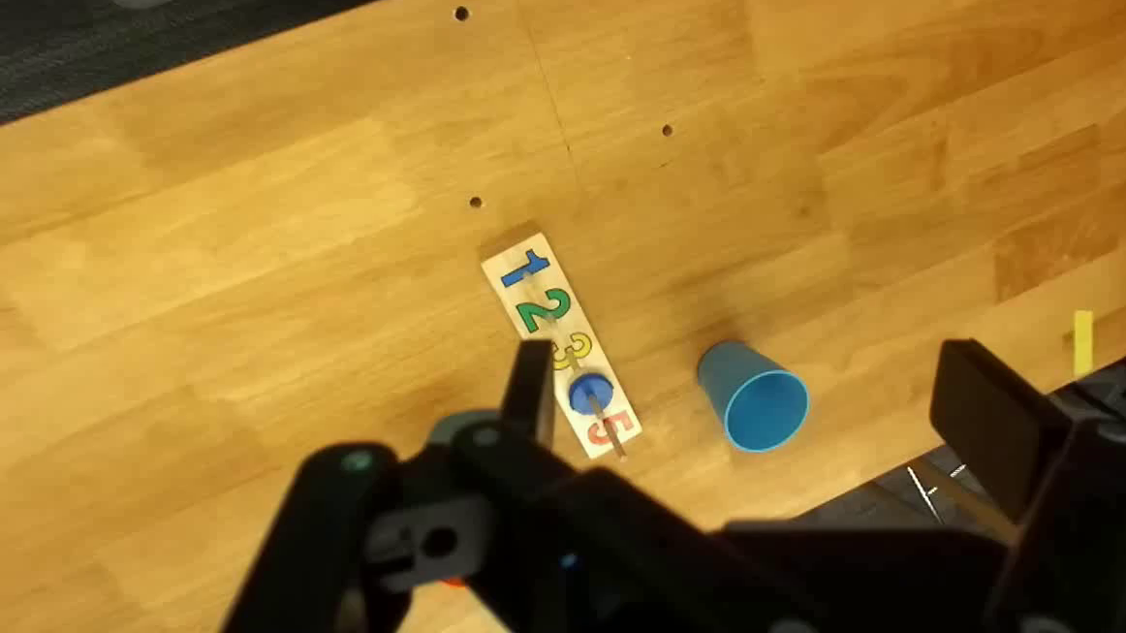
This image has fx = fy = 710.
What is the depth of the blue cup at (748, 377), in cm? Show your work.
Physical size: about 9.6 cm
Opposite edges: (730, 341), (782, 443)
Size in the image = sqrt((782 - 730)^2 + (443 - 341)^2) = 114 px
Depth = focal length * physical size / size in the image = 710 * 9.6 / 114 = 59.8 cm
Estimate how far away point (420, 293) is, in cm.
54.2
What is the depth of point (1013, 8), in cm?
59.9
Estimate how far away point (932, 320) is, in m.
0.696
